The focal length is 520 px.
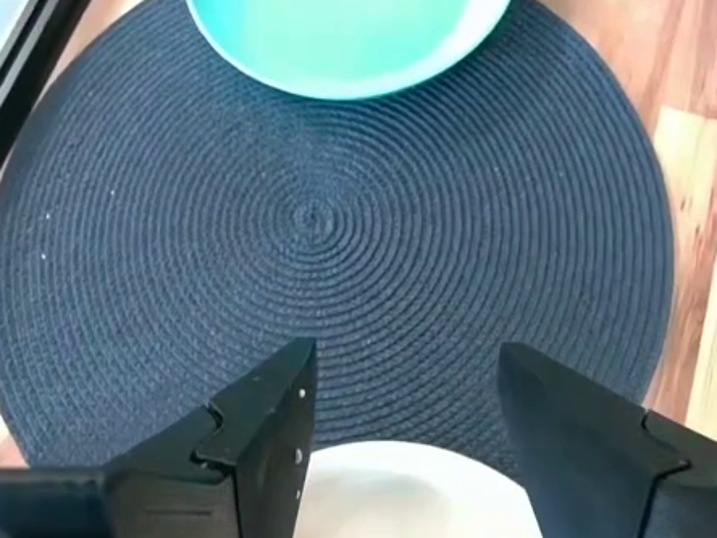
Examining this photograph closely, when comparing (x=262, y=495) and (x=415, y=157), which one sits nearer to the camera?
(x=262, y=495)

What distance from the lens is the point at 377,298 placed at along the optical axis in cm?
28.5

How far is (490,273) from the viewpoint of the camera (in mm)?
283

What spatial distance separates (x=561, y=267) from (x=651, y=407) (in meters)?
0.084

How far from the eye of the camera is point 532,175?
296mm

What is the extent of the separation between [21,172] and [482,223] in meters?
0.277

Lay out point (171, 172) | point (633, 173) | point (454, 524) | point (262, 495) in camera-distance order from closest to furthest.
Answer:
point (262, 495)
point (454, 524)
point (633, 173)
point (171, 172)

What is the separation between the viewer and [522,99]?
1.014 feet

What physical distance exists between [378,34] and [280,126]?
85 millimetres

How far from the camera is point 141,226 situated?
0.305 m

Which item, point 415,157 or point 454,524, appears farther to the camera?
point 415,157

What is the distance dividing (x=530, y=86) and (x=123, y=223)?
253 mm

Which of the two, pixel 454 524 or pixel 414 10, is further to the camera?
pixel 414 10

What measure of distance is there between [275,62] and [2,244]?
0.194 m

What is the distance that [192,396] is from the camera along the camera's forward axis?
10.92 inches

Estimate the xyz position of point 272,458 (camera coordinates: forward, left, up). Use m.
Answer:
(0.069, 0.011, -0.025)

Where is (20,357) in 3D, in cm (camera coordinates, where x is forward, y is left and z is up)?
(29.1, 18.8, -4.9)

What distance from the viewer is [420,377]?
272 millimetres

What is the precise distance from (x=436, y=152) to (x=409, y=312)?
96 mm

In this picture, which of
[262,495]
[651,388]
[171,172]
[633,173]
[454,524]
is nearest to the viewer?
[262,495]

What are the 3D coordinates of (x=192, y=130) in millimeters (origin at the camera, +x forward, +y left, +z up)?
(320, 100, 84)

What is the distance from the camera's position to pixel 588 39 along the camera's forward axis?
1.053 feet

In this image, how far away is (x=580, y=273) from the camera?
28.0cm
